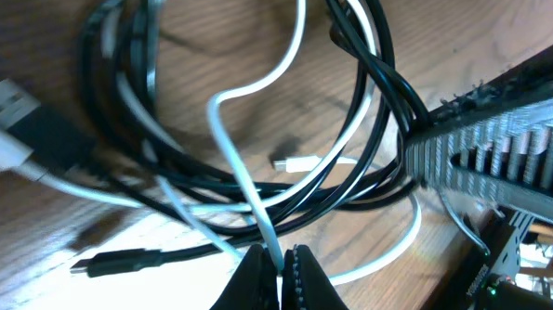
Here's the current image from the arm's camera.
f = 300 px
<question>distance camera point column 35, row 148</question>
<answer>~9.9 centimeters</answer>
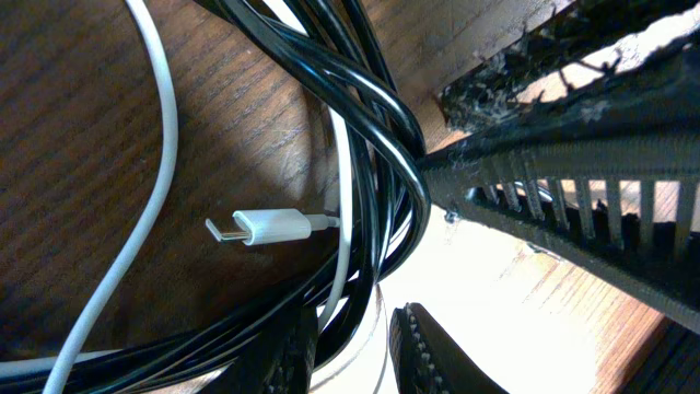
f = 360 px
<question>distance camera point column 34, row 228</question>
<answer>~7.3 centimeters</answer>
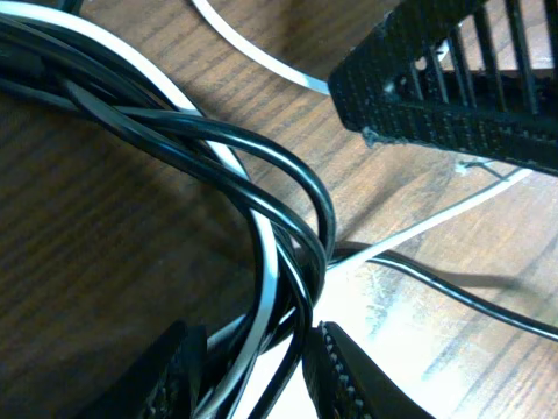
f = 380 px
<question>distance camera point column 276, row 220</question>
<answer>~9.0 centimeters</answer>
